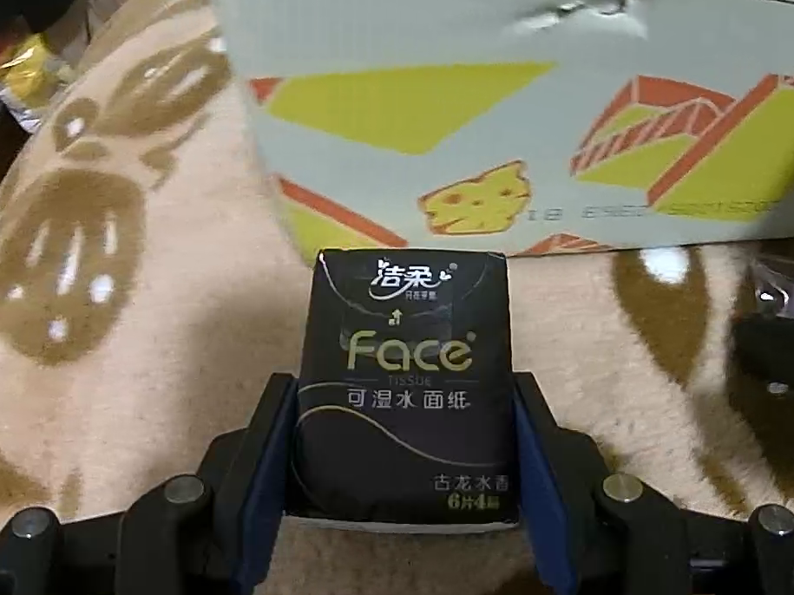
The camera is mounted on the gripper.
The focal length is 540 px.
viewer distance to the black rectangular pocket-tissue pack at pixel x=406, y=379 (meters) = 0.11
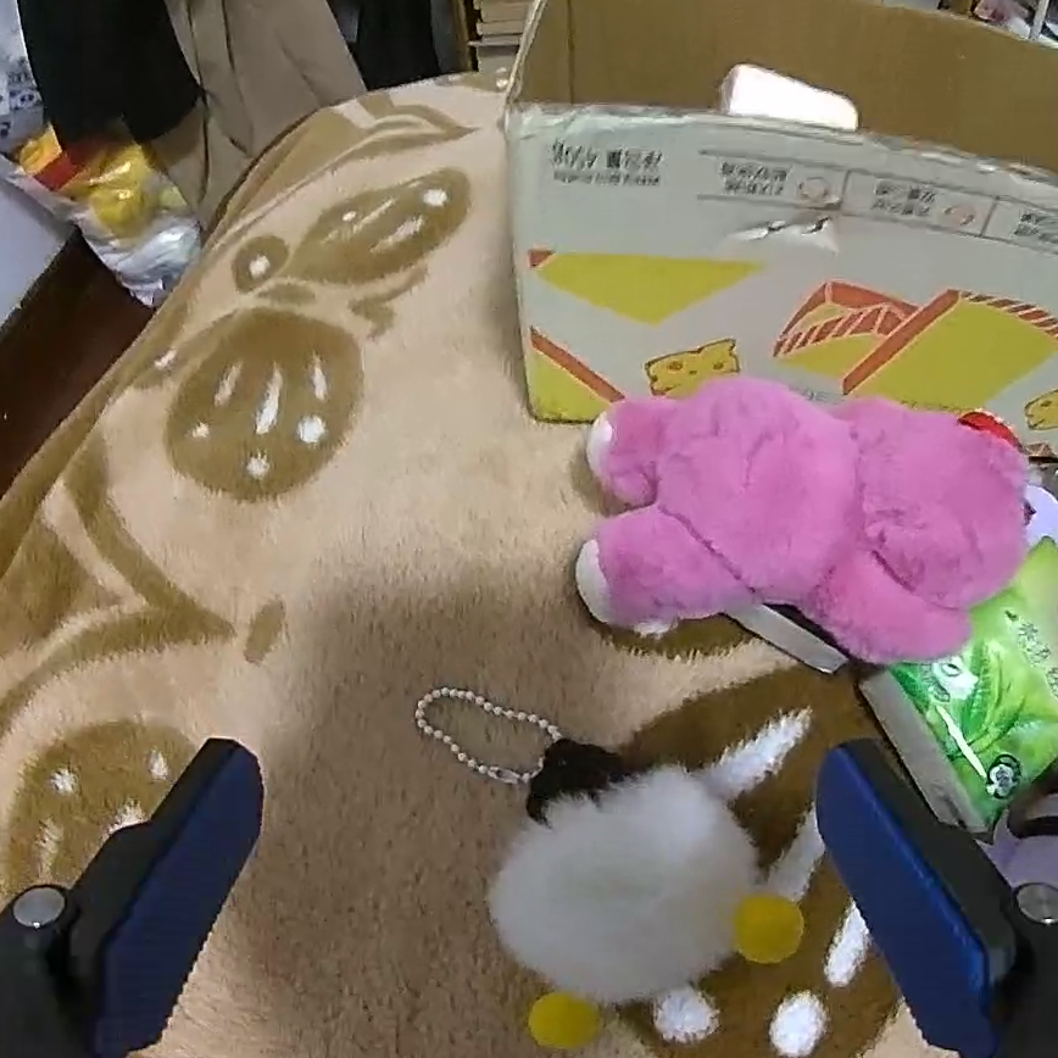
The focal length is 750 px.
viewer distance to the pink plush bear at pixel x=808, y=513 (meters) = 0.16
